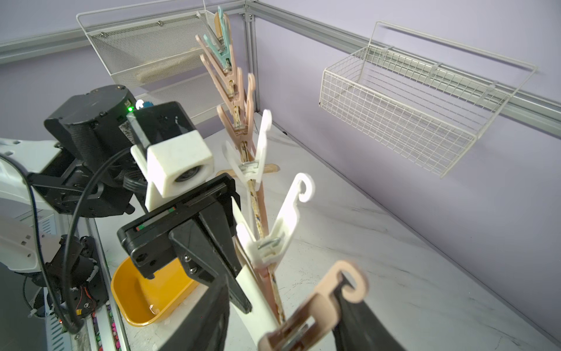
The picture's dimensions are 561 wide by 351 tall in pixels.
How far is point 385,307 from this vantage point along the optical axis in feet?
1.549

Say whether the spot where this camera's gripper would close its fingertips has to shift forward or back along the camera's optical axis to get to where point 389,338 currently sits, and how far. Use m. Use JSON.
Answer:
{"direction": "back", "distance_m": 0.036}

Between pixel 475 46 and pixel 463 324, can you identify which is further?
pixel 463 324

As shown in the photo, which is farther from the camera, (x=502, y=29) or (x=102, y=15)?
(x=102, y=15)

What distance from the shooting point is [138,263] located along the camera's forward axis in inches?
5.85

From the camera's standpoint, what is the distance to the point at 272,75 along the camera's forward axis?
780mm

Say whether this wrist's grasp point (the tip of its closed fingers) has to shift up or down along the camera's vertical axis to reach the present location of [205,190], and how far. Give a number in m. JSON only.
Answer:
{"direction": "up", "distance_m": 0.033}

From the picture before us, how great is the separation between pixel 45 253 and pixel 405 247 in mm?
848

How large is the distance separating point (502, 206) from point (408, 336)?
33.1 cm

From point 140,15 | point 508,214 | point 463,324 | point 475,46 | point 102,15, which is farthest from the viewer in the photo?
point 140,15

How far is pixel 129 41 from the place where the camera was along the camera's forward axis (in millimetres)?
529

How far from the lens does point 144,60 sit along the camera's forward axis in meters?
0.567

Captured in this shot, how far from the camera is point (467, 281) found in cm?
50.6

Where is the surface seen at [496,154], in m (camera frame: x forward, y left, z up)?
(0.379, -0.425, 0.030)

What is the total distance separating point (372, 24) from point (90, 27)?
66.9 centimetres

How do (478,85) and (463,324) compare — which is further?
(463,324)

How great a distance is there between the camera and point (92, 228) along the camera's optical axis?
1.938 feet

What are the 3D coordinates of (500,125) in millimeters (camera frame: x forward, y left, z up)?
(357, -406, 77)

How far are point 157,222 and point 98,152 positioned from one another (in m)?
0.080

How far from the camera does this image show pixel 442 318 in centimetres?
46.1

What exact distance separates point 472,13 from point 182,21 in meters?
0.673

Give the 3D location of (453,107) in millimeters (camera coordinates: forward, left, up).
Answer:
(389, -350, 117)

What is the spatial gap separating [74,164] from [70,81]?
1.593ft

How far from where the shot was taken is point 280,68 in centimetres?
72.4

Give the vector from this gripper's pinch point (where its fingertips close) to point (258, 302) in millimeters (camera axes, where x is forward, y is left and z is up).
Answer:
(41, 13, -34)

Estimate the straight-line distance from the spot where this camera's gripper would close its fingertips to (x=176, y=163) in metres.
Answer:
0.083

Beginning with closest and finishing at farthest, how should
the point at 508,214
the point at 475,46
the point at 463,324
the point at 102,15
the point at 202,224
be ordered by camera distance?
the point at 202,224
the point at 475,46
the point at 508,214
the point at 463,324
the point at 102,15
